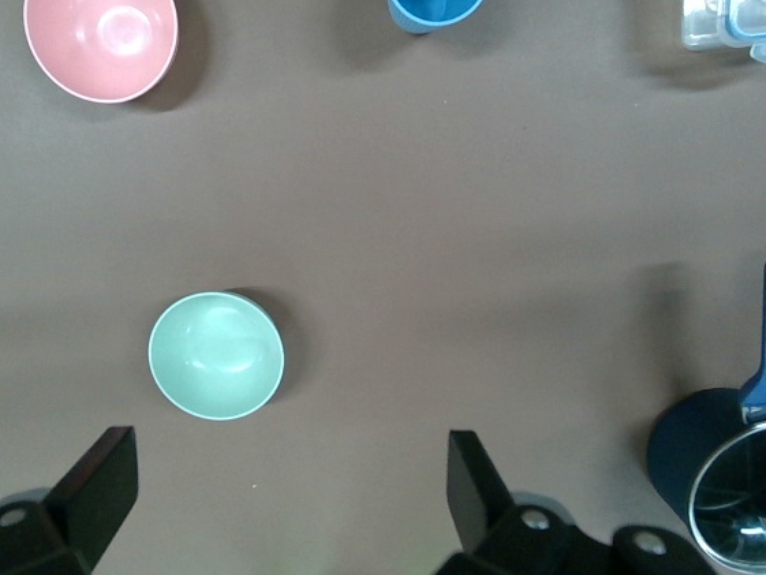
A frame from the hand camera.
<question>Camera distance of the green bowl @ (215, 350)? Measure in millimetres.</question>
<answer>Roughly 576 millimetres.</answer>
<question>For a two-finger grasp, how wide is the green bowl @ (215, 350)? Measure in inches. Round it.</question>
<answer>Probably around 5 inches.</answer>
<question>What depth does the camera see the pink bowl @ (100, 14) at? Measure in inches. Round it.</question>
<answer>Maybe 20 inches.</answer>
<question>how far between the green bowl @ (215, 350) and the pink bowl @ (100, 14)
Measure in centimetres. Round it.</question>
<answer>They're about 36 centimetres apart.</answer>
